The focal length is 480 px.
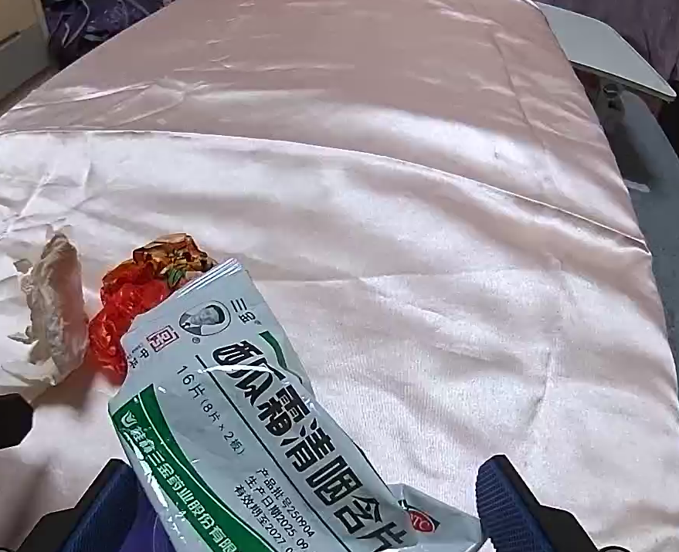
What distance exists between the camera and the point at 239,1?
0.561m

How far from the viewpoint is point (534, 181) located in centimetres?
26.0

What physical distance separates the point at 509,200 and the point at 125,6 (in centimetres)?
181.6

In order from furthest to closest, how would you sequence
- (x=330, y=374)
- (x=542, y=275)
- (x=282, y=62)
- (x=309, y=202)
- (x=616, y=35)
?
1. (x=616, y=35)
2. (x=282, y=62)
3. (x=309, y=202)
4. (x=542, y=275)
5. (x=330, y=374)

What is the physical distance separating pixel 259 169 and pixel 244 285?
130mm

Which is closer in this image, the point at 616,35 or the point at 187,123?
the point at 187,123

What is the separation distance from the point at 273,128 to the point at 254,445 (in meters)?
0.228

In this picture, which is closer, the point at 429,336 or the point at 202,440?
the point at 202,440

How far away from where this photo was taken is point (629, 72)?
0.834 m

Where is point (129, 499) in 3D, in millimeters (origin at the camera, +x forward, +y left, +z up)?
(97, 50, -52)

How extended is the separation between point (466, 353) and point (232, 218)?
0.130 meters

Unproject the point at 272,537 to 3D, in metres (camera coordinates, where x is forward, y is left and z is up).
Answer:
(0.102, 0.016, -0.063)

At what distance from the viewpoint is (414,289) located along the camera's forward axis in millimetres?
202

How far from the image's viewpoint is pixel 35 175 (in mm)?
274

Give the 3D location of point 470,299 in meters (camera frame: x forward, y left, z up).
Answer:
(0.199, -0.056, -0.009)

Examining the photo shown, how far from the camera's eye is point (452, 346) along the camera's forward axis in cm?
18.3

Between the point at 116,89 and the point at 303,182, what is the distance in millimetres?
235

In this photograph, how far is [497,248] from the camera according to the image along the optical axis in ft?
0.720

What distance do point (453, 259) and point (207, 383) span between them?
0.135 m

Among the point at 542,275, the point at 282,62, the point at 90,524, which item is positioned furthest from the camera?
the point at 282,62

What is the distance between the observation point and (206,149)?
278 mm

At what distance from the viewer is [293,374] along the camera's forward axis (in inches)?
4.86

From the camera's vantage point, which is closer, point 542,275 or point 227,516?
point 227,516
